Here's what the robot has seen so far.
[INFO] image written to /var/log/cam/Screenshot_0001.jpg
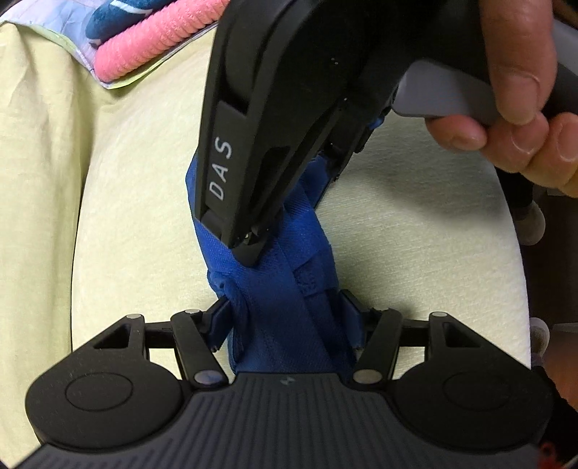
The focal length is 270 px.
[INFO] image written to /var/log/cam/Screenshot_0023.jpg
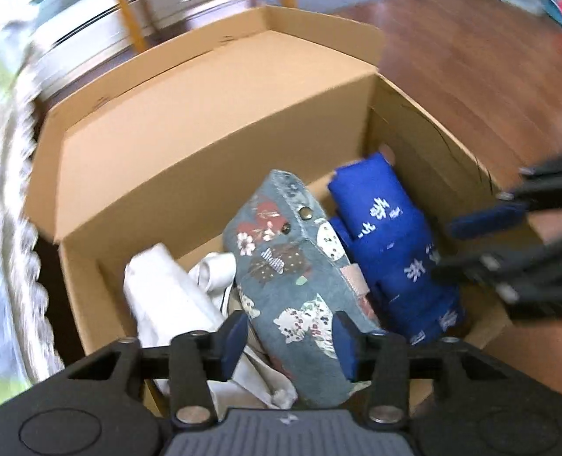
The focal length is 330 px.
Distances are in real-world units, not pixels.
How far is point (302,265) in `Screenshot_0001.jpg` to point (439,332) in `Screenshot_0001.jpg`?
Roughly 8.2 cm
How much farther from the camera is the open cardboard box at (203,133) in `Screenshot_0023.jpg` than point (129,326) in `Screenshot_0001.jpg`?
21.4 cm
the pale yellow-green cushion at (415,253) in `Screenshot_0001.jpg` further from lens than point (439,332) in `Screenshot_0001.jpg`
Yes
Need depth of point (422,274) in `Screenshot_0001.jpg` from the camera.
Roughly 14.0 cm
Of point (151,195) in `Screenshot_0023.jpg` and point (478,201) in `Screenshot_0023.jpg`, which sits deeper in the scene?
Point (151,195) in `Screenshot_0023.jpg`
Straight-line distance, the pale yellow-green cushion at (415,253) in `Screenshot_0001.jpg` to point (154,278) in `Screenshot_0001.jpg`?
Roughly 22.4 cm
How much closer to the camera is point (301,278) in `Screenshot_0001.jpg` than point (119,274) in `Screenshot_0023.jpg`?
17.8 cm
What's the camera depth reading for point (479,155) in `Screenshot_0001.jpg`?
Roughly 14.1 cm
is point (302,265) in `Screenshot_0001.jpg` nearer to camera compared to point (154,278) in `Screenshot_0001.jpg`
Yes
